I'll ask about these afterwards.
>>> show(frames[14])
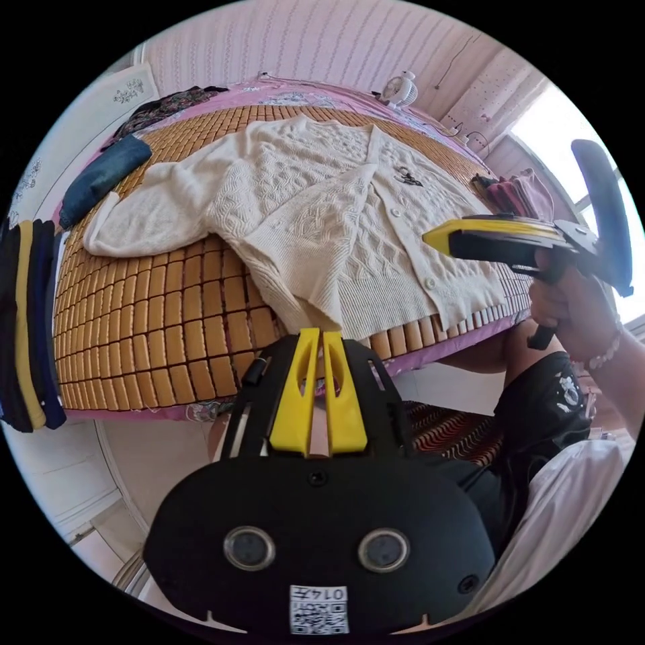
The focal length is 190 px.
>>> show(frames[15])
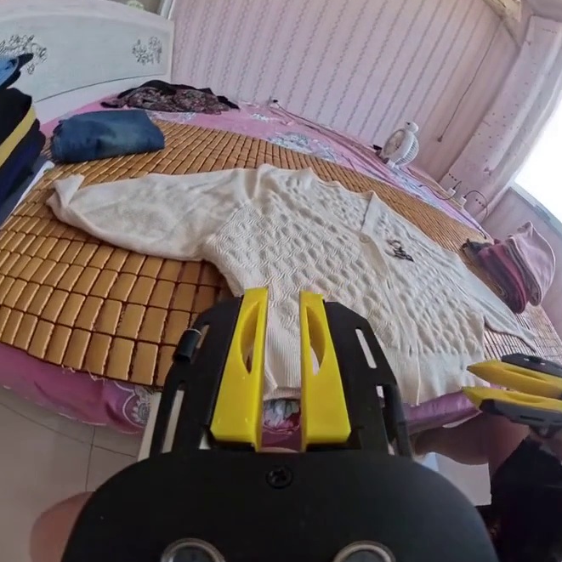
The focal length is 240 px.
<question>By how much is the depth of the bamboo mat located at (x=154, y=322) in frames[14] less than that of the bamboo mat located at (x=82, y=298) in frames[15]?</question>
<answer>0.058 meters</answer>
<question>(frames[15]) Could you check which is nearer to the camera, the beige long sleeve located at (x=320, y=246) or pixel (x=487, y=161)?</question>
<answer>The beige long sleeve located at (x=320, y=246)</answer>
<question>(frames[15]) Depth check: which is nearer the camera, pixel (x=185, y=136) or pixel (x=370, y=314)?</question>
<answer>Pixel (x=370, y=314)</answer>
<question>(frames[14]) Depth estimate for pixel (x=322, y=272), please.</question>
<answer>0.232 meters</answer>
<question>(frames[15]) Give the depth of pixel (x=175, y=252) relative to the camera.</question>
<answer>0.328 meters</answer>
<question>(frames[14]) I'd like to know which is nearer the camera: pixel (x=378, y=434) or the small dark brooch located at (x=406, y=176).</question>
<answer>Pixel (x=378, y=434)</answer>
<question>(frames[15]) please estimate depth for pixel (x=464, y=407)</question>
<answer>0.349 meters</answer>
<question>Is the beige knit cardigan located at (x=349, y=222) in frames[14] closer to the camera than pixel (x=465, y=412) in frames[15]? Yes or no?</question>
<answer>Yes</answer>
